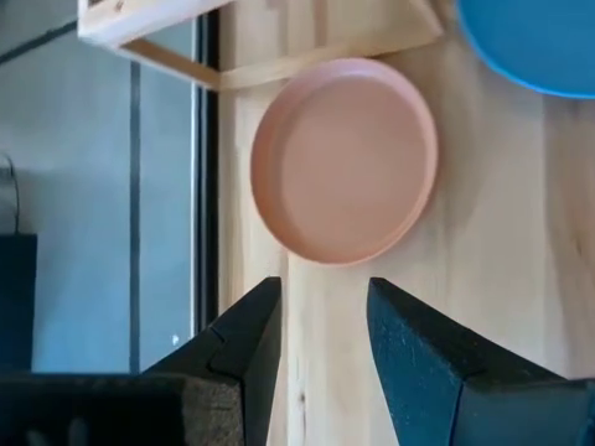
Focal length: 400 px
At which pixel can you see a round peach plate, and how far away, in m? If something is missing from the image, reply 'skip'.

x=343, y=159, 0.38 m

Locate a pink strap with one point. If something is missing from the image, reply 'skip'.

skip

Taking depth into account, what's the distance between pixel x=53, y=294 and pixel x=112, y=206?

I'd say 0.77 m.

